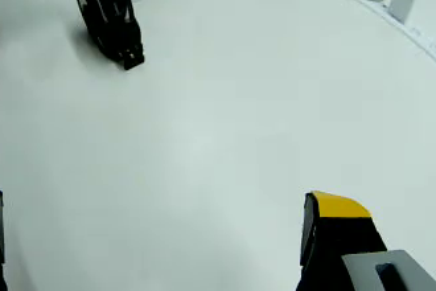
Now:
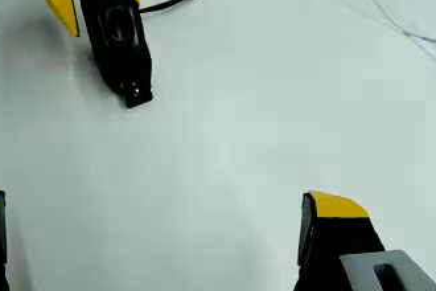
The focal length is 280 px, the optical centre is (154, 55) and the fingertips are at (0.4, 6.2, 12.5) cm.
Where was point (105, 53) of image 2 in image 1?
[103, 29]
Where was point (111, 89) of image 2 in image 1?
[109, 58]
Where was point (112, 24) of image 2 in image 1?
[110, 2]
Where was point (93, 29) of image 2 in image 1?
[90, 10]
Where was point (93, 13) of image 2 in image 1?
out of view
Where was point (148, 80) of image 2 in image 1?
[140, 47]
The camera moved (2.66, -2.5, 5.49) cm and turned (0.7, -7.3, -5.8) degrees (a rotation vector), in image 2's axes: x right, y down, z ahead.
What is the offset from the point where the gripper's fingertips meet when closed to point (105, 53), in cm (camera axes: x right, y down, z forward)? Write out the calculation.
In image 1: (103, 29)
Lens distortion: small
With the camera's turn undone = (103, 29) rotated by (-0.7, 7.3, 5.8) degrees = (142, 30)
Parallax in x = 142 - 105 = 37 px
Pixels from centre = 142 - 154 = -12 px
Depth = (focal length · move right - pixels from centre · move ahead) / parallax = (280 · 2.66 - (-12) · 5.49) / 37 = (744.8 - (-65.88)) / 37 = 810.68 / 37 = 21.9 cm
Right of the camera = (x - centre x) · depth / focal length = (105 - 154) · 21.9 / 280 = -3.8 cm
Down from the camera = (y - centre y) · depth / focal length = (53 - 55) · 21.9 / 280 = -0.2 cm
Offset = (right, down, depth) - fingertips = (-3.8, -0.2, 21.9) - (0.4, 6.2, 12.5) = (-4.2, -6.4, 9.4) cm
If I closed now, would that point be between the fingertips? no
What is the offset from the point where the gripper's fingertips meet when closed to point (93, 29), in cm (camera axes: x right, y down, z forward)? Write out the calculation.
In image 1: (90, 10)
Lens distortion: small
With the camera's turn undone = (90, 10) rotated by (-0.7, 7.3, 5.8) degrees = (131, 10)
Parallax in x = 131 - 93 = 38 px
Pixels from centre = 131 - 154 = -23 px
Depth = (focal length · move right - pixels from centre · move ahead) / parallax = (280 · 2.66 - (-23) · 5.49) / 38 = (744.8 - (-126.27)) / 38 = 871.07 / 38 = 22.9 cm
Right of the camera ≈ -5.2 cm
Down from the camera ≈ -2.2 cm
Offset = (right, down, depth) - fingertips = (-5.2, -2.2, 22.9) - (0.4, 6.2, 12.5) = (-5.6, -8.4, 10.4) cm
If I closed now, would that point be between the fingertips? no
